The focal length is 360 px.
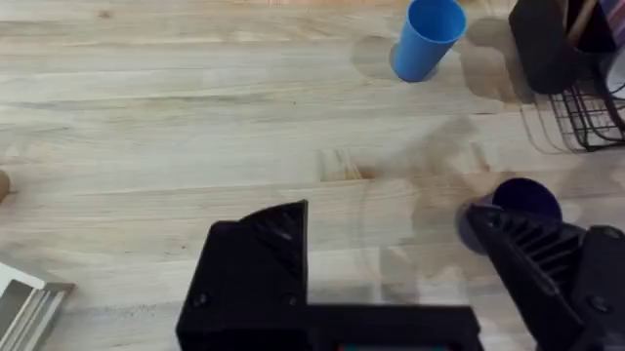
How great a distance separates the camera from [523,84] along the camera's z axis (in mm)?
545

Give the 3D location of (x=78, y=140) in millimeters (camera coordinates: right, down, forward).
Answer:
(-311, -51, 479)

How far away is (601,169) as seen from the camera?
0.507m

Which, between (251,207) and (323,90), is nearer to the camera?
(251,207)

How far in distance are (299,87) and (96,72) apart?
0.961 feet

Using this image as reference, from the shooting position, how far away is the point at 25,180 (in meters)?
0.459

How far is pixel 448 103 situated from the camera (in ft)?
1.728

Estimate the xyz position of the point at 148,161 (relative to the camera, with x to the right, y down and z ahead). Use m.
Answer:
(-0.215, -0.024, 0.475)

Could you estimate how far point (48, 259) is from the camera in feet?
1.413

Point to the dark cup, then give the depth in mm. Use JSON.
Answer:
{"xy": [527, 198], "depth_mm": 378}

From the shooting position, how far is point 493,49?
0.562 m

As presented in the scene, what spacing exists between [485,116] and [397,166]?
15.9 centimetres

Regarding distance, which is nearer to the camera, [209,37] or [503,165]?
[503,165]

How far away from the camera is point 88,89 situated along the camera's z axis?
1.651ft

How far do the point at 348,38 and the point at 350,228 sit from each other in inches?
11.76

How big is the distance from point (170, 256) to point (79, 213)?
13.1 cm

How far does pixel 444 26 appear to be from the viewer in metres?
0.482
